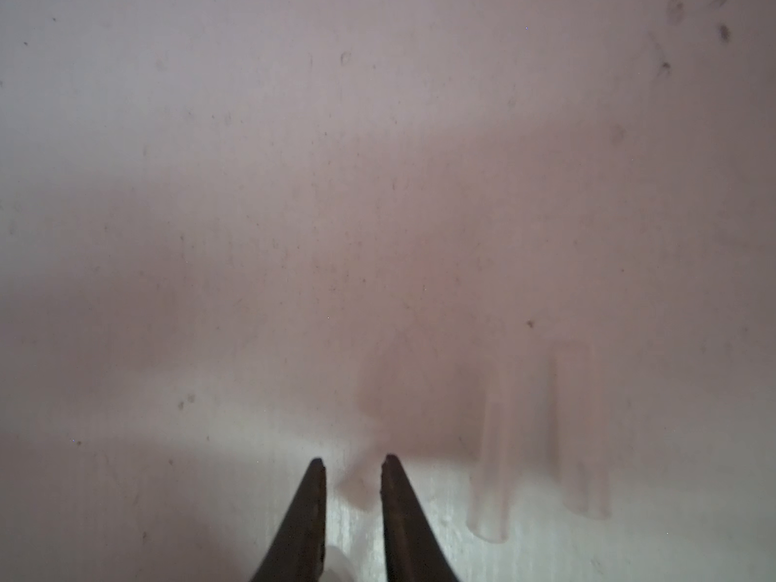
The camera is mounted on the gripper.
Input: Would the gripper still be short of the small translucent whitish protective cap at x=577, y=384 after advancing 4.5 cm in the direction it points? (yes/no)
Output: No
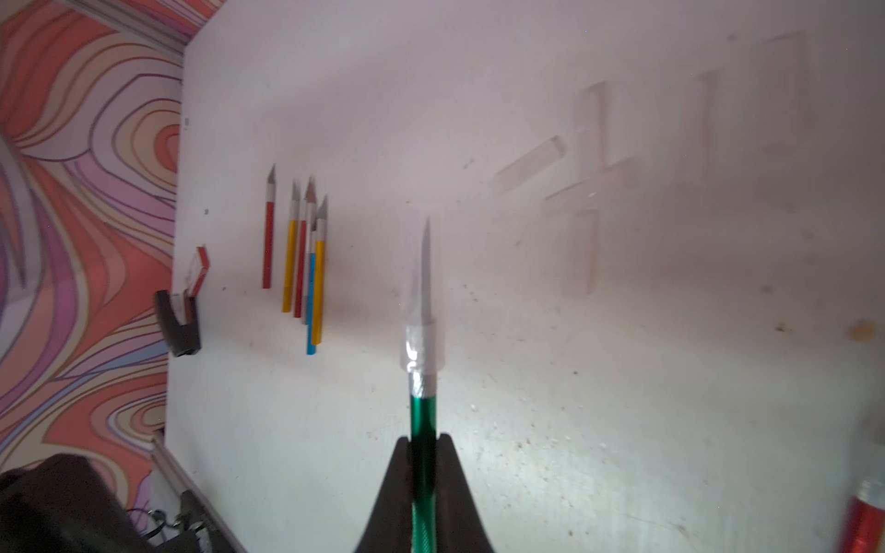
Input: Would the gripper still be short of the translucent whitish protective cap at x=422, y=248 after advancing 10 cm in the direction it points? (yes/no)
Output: Yes
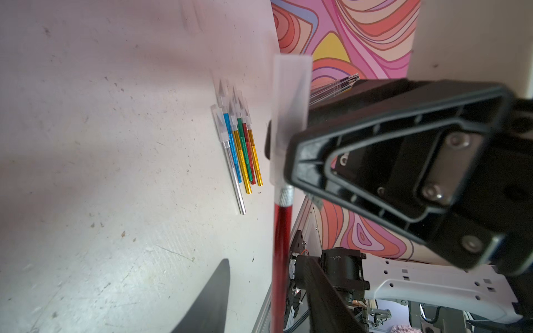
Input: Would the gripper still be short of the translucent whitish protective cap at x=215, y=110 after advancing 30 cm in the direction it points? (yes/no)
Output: No
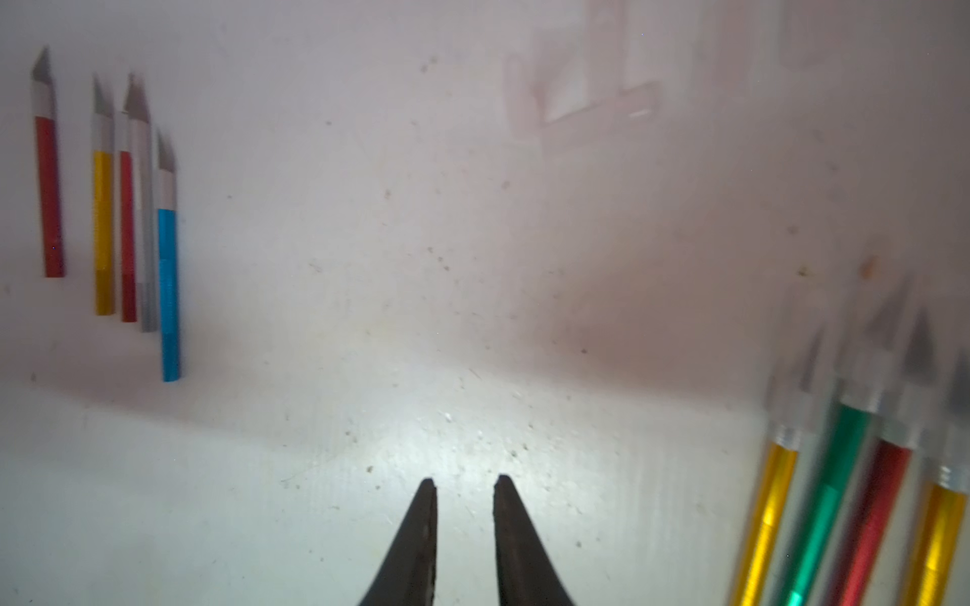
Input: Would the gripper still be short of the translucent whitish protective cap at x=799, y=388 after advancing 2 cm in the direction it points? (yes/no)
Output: Yes
